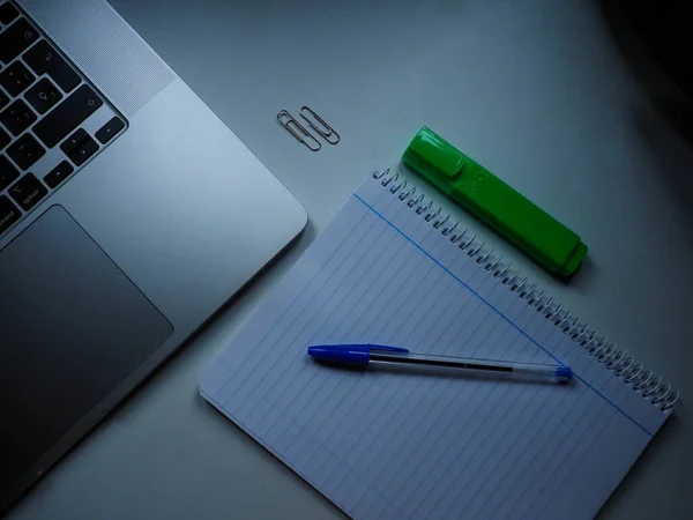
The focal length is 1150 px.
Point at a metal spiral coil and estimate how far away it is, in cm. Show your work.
Location: (537, 298)
Edge pixels: (373, 173), (671, 405)
Size in pixels = √((671 − 373)² + (405 − 173)²) = 378 px
Real size ≈ 21.6 cm
Depth = focal length × real size ÷ size in pixels = 1150 × 21.6 ÷ 378 = 65.7 cm
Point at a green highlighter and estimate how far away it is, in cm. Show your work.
Location: (494, 203)
Edge pixels: (411, 141), (578, 264)
Size in pixels = √((578 − 411)² + (264 − 141)²) = 207 px
Real size ≈ 11.8 cm
Depth = focal length × real size ÷ size in pixels = 1150 × 11.8 ÷ 207 = 65.6 cm
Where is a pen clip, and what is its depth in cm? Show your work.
Location: (386, 348)
Edge pixels: (355, 346), (408, 350)
Size in pixels = √((408 − 355)² + (350 − 346)²) = 53 px
Real size ≈ 3.0 cm
Depth = focal length × real size ÷ size in pixels = 1150 × 3.0 ÷ 53 = 65.1 cm
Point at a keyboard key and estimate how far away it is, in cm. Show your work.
Location: (67, 116)
Edge pixels: (41, 139), (95, 93)
Size in pixels = √((95 − 41)² + (139 − 93)²) = 71 px
Real size ≈ 3.9 cm
Depth = focal length × real size ÷ size in pixels = 1150 × 3.9 ÷ 71 = 63.2 cm
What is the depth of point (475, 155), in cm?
67.3
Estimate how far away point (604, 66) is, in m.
0.685
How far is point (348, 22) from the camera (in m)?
0.682
